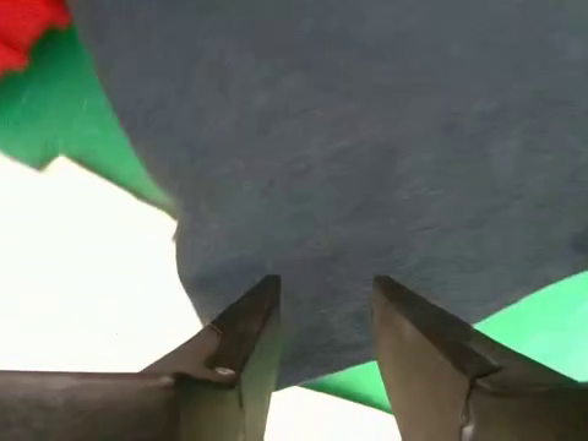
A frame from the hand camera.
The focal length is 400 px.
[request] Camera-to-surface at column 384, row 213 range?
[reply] 21.2cm
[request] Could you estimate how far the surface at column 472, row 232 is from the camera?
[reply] 21.3cm
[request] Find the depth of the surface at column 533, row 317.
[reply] 22.0cm
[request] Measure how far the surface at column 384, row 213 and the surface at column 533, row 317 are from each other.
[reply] 10.1cm
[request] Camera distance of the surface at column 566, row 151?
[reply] 21.2cm
